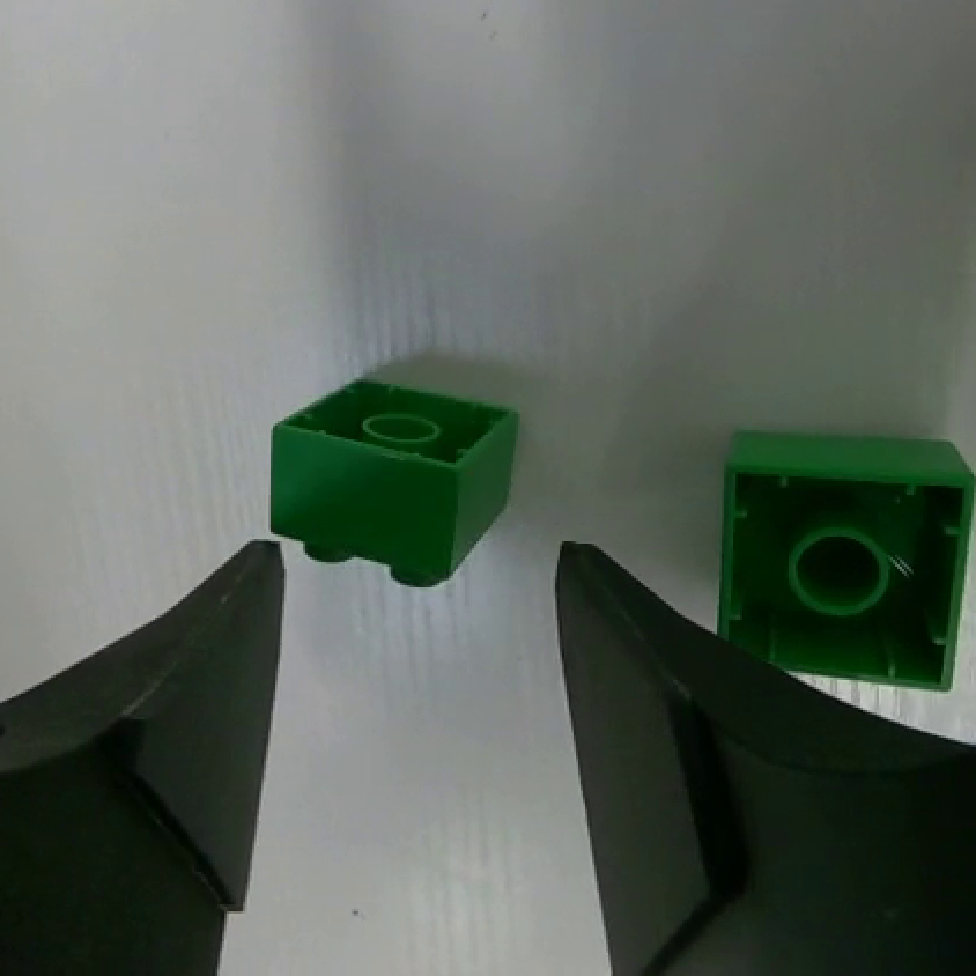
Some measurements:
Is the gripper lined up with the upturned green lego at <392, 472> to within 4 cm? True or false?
true
